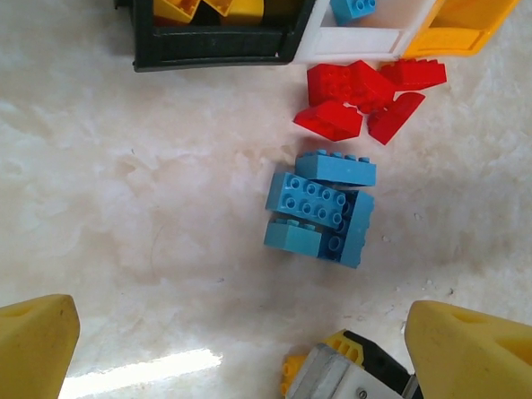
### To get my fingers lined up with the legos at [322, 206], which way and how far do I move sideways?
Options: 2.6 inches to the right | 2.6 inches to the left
2.6 inches to the right

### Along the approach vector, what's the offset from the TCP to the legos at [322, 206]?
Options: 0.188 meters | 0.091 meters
0.188 meters

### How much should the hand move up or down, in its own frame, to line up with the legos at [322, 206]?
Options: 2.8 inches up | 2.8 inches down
2.8 inches down

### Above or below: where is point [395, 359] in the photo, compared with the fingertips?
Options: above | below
below

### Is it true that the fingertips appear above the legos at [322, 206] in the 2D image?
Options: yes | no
no

